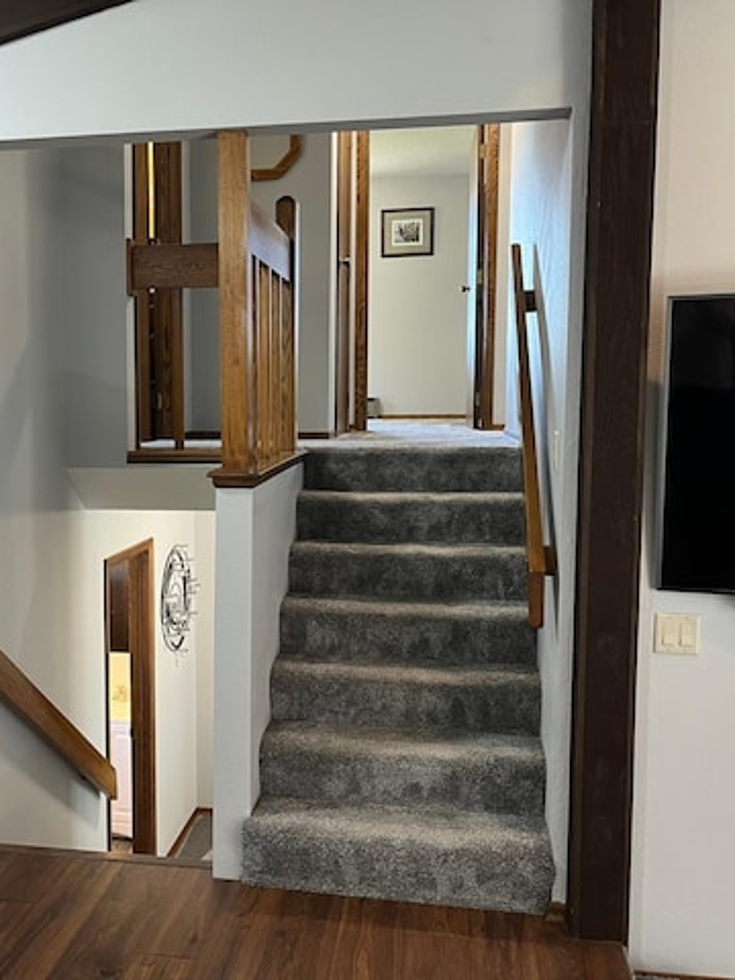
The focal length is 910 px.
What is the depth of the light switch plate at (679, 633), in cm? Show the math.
Edges: (654, 633), (700, 633)
Real span ≈ 12.3 cm
Span in the image = 700 - 654 = 46 px
Distance = focal length * real span / span in the image = 910 * 12.3 / 46 = 243.3 cm
